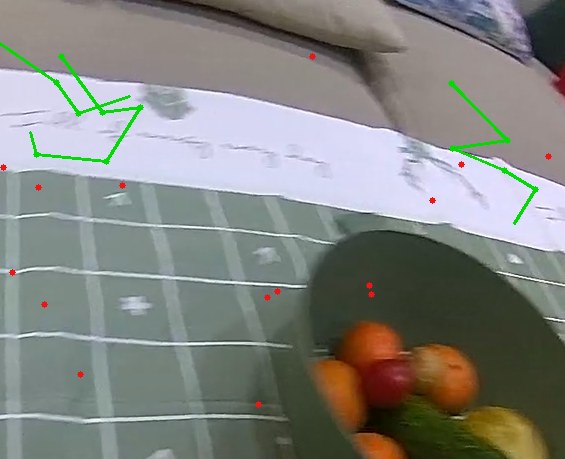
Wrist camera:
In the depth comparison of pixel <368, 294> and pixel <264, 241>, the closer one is pixel <368, 294>.
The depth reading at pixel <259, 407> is 0.33 m.
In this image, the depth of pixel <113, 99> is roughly 0.52 m.
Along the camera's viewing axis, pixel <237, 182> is 0.49 m out.
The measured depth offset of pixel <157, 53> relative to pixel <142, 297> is 0.25 m.
